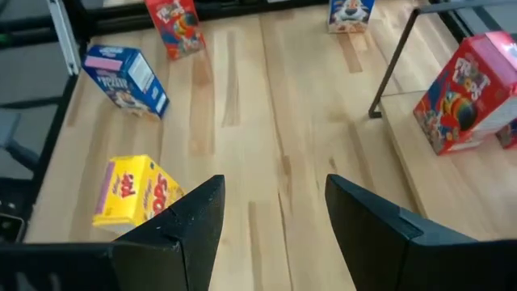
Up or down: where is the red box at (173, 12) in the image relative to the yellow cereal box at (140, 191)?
up

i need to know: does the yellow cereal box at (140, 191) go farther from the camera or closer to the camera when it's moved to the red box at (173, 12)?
farther

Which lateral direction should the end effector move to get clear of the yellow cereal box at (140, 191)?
right

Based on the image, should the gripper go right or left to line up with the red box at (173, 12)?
left

